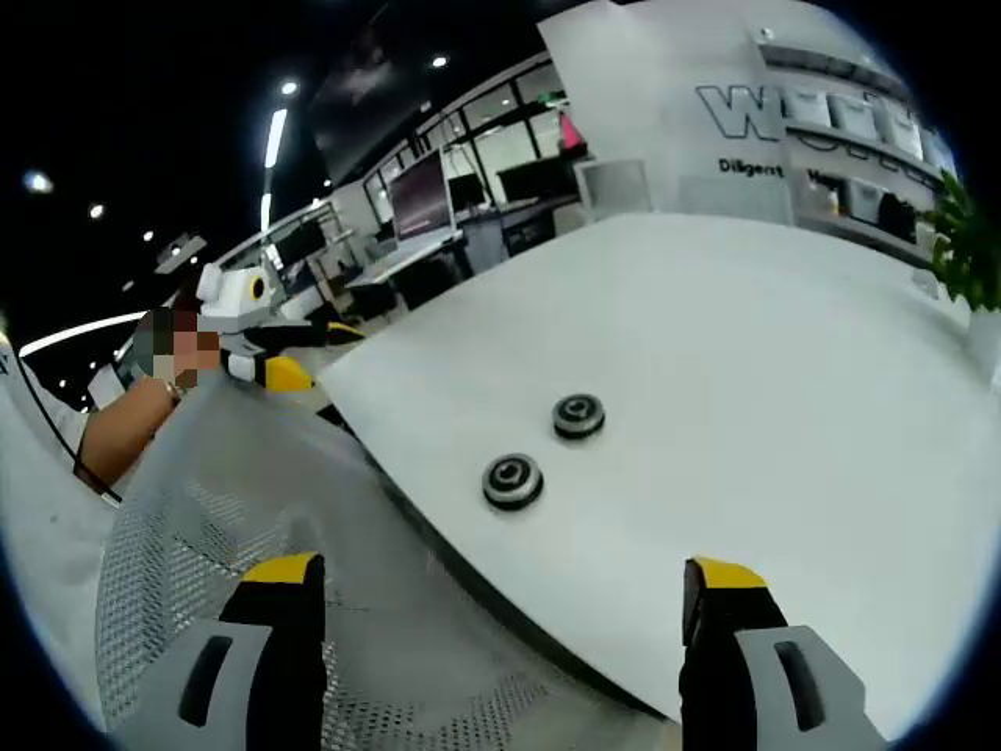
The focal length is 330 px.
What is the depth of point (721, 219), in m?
0.740
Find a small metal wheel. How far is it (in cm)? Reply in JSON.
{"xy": [512, 477], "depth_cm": 23.2}
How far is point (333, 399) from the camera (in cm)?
44.4
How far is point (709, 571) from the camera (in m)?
0.079
